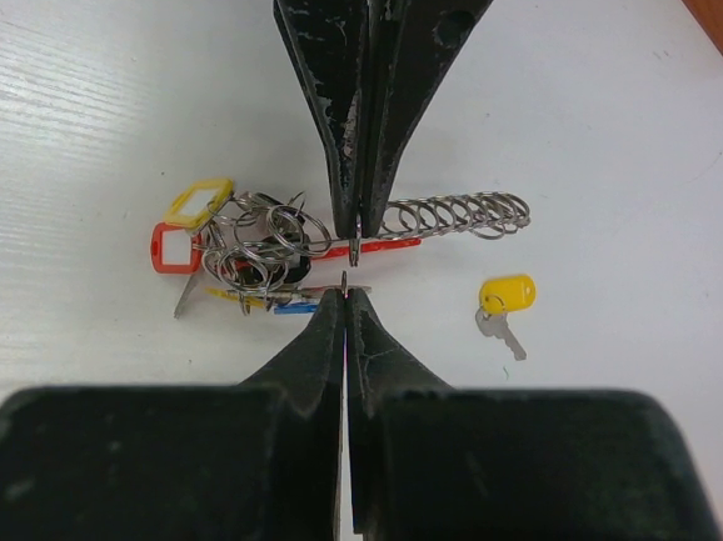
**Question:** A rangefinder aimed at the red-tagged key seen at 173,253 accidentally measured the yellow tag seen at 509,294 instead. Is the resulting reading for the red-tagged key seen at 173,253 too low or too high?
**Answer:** too high

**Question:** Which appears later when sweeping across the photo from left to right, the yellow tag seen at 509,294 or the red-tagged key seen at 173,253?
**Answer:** the yellow tag

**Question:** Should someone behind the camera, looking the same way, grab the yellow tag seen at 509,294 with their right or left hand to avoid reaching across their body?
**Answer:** right

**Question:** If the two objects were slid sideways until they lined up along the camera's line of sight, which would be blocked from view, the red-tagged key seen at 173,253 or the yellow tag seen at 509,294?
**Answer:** the yellow tag

